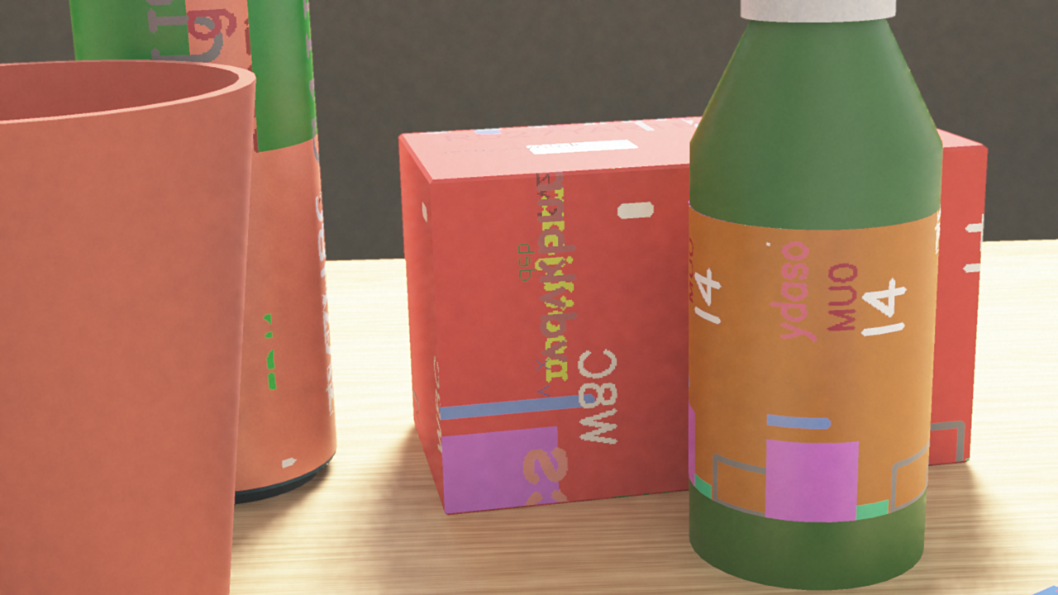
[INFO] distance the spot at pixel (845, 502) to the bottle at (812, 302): 0.042 m
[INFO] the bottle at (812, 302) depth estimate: 0.287 m
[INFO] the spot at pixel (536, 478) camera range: 0.345 m
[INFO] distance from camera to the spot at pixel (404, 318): 0.500 m
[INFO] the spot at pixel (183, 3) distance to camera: 0.318 m
